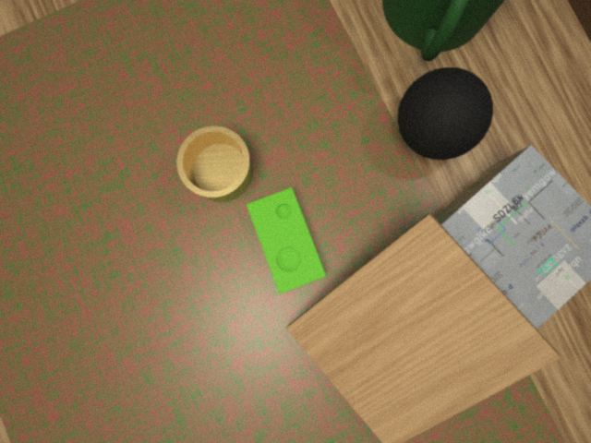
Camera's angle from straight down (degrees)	6
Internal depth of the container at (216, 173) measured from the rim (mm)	26
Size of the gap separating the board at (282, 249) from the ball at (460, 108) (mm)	93
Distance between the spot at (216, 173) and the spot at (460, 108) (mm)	186
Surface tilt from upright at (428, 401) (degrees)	64
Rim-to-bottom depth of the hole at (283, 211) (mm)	4
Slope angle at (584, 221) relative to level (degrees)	0
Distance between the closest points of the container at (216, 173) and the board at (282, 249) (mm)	10
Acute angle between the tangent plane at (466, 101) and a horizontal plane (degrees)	9
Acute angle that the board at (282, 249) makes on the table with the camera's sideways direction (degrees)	69
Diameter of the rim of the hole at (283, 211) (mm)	12
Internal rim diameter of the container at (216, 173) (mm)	46
